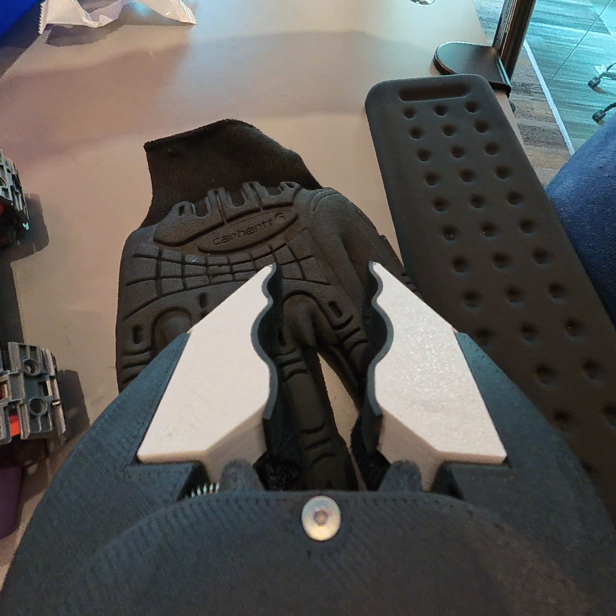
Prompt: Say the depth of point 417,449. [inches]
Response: 2.5 inches

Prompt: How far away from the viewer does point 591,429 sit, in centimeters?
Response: 13.9 centimeters

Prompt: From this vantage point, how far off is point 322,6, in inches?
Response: 12.0 inches

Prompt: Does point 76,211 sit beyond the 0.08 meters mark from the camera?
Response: yes

